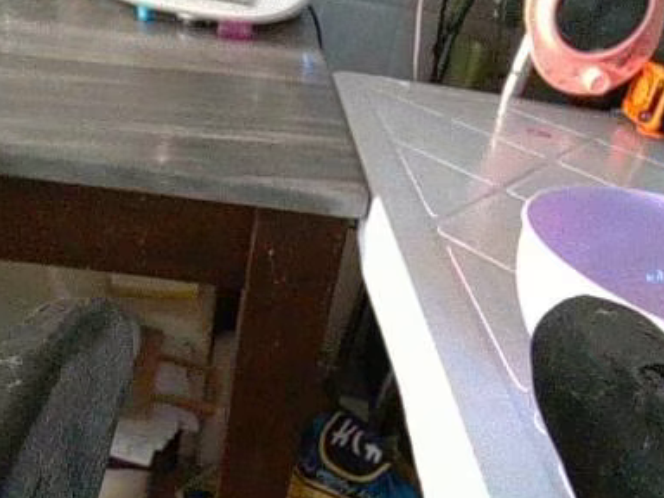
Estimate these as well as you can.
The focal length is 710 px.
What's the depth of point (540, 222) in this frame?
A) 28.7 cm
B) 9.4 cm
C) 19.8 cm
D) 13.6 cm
A)
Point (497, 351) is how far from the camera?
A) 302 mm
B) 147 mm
A)
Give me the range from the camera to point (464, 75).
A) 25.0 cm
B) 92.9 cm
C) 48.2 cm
B)
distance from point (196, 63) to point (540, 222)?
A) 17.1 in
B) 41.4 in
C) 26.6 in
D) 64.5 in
A)
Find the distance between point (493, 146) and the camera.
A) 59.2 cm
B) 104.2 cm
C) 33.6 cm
A)
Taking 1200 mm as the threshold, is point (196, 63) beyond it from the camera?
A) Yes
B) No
B)
